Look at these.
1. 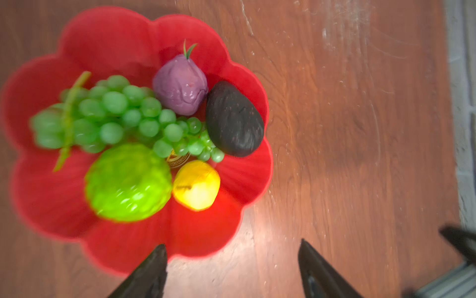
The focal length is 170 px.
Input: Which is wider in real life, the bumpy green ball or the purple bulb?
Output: The bumpy green ball
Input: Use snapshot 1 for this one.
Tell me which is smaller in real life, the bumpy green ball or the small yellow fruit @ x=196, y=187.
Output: The small yellow fruit
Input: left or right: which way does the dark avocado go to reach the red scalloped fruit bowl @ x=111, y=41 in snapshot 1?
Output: Left
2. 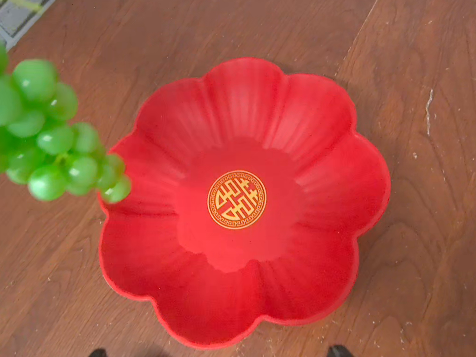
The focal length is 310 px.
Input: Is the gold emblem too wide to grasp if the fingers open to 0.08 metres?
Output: No
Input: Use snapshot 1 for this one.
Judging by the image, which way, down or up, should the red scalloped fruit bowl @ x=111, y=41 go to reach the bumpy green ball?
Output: Down
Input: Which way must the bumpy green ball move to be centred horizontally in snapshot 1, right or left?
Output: Right
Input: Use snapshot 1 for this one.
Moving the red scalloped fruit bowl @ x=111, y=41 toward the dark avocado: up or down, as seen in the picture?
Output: Down
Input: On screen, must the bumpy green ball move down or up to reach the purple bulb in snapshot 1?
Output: Up
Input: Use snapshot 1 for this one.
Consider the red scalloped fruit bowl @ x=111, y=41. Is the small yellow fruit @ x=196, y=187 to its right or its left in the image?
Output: Right
